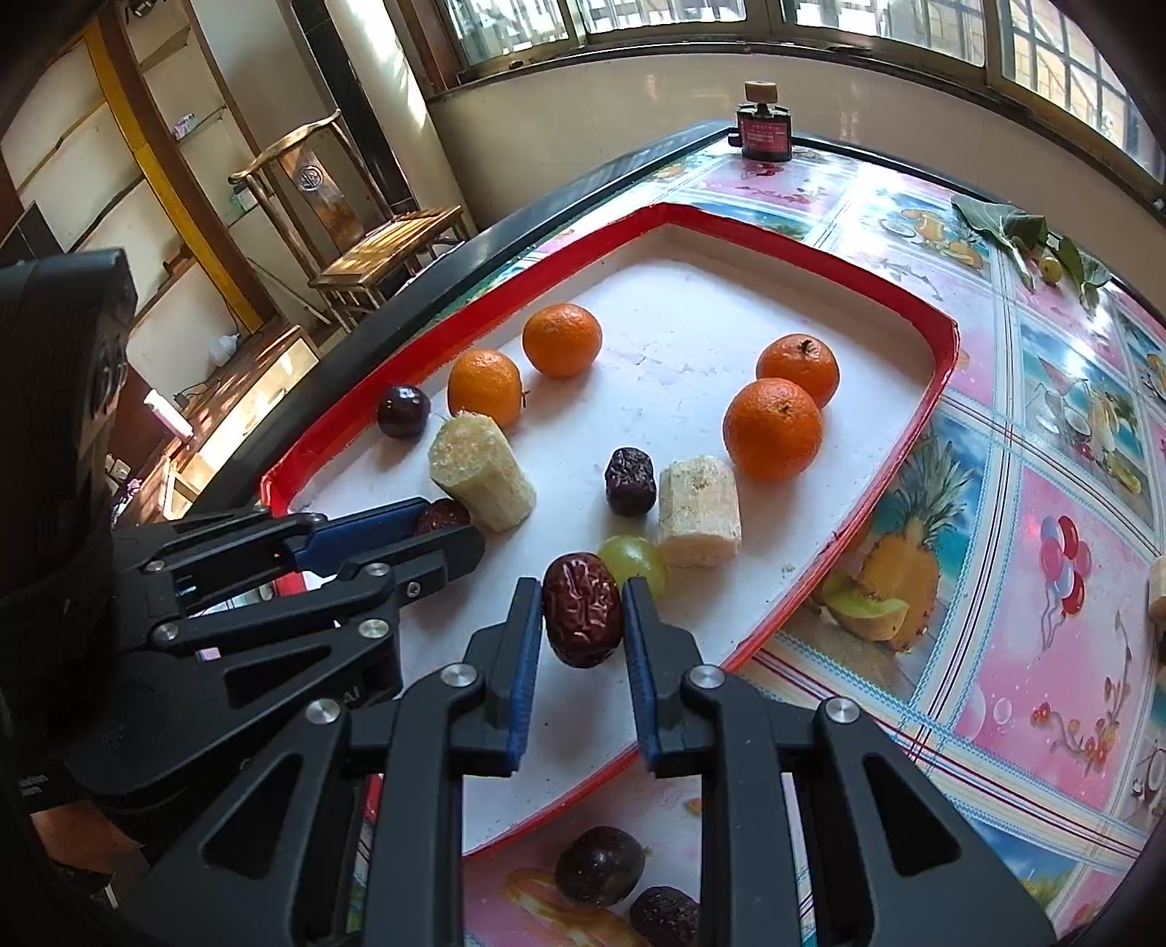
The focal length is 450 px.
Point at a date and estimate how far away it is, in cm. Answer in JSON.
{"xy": [581, 593], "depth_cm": 11.0}
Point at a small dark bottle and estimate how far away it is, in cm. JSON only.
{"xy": [763, 123], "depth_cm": 29.8}
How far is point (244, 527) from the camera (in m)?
0.12
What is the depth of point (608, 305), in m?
0.23
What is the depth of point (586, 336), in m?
0.18
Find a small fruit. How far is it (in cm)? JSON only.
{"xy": [771, 429], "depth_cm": 12.8}
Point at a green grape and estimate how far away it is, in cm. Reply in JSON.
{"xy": [629, 557], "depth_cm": 12.7}
